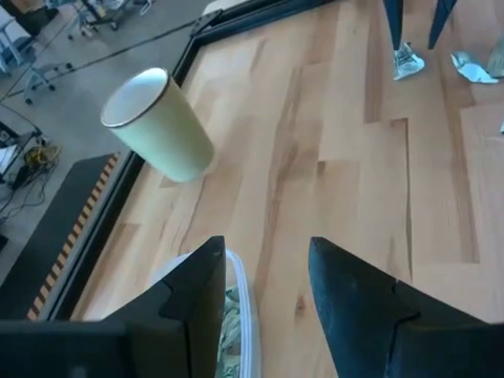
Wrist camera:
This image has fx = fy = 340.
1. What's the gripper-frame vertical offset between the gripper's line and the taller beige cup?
0.008 metres up
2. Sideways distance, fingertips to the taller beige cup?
0.105 metres left
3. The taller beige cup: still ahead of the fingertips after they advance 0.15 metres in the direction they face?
yes
